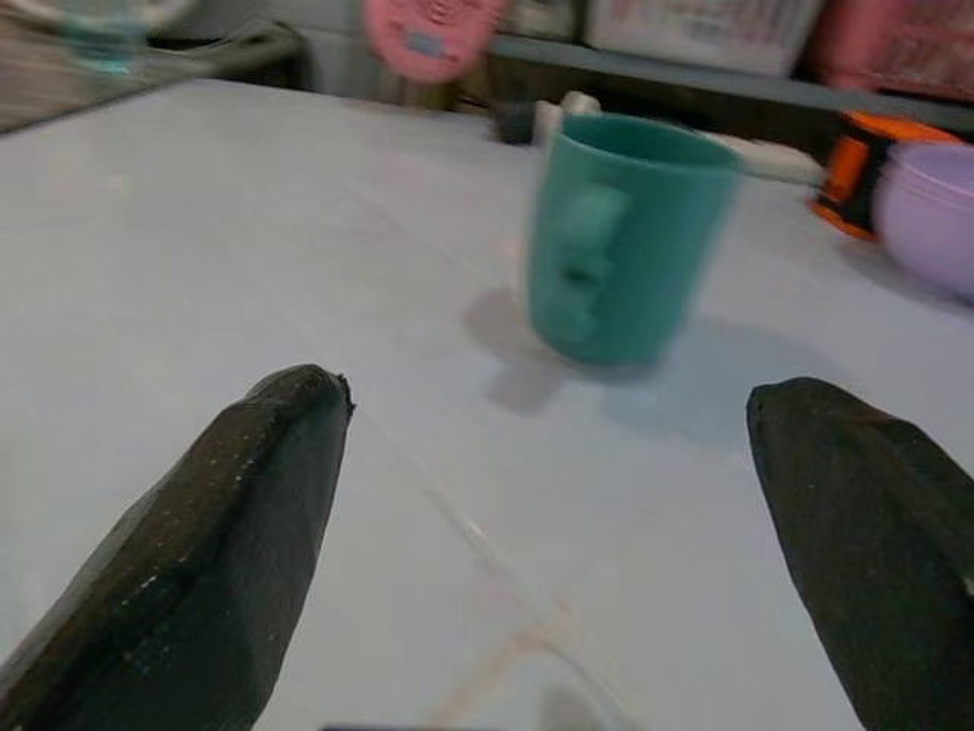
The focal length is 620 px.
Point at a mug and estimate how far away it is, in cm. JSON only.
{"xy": [624, 238], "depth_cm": 23.0}
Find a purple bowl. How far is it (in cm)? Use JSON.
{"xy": [929, 213], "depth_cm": 40.1}
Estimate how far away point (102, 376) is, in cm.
23.0
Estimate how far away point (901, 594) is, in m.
0.07
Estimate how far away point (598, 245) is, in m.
0.21
